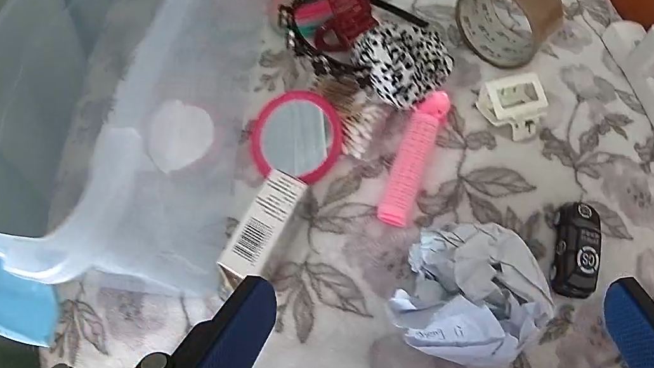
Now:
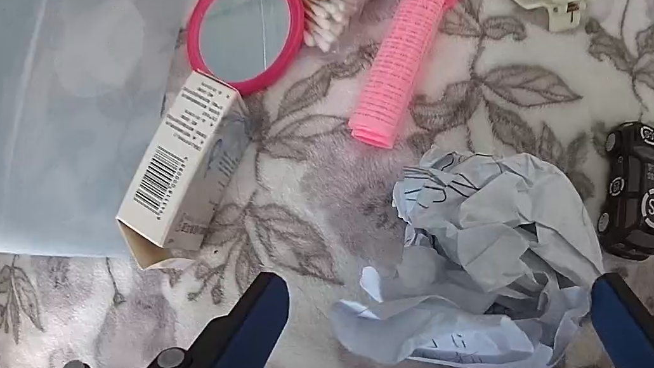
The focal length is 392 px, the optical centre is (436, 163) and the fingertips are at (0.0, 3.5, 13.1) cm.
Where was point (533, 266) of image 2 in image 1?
[500, 287]
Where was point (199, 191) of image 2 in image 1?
[274, 251]
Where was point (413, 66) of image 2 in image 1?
[418, 170]
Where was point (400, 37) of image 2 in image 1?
[409, 150]
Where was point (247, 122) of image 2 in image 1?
[302, 206]
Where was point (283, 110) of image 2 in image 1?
[328, 199]
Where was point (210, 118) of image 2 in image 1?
[289, 201]
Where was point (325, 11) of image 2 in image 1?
[357, 129]
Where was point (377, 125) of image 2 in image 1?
[395, 209]
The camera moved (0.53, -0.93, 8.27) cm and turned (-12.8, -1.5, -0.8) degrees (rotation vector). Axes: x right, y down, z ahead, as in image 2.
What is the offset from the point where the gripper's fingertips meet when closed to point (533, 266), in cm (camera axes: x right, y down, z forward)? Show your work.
Match in image 1: (500, 287)
Lens distortion: too large to triangulate
Depth ≈ 12.0 cm
Right of the camera ≈ 3.1 cm
Down from the camera ≈ 3.3 cm
From the fingertips = (right, down, depth) − fingertips = (3.1, 3.3, 12.0) − (0.0, 3.5, 13.1) = (3.1, -0.2, -1.1) cm
Would the fingertips close on that exact spot? maybe
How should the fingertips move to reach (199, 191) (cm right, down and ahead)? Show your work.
Match in image 1: (274, 251)
Lens distortion: too large to triangulate
Depth ≈ 13.5 cm
Right of the camera ≈ -9.4 cm
Down from the camera ≈ 1.1 cm
From the fingertips = (right, down, depth) − fingertips = (-9.4, 1.1, 13.5) − (0.0, 3.5, 13.1) = (-9.4, -2.4, 0.4) cm
Would the fingertips close on that exact spot? no
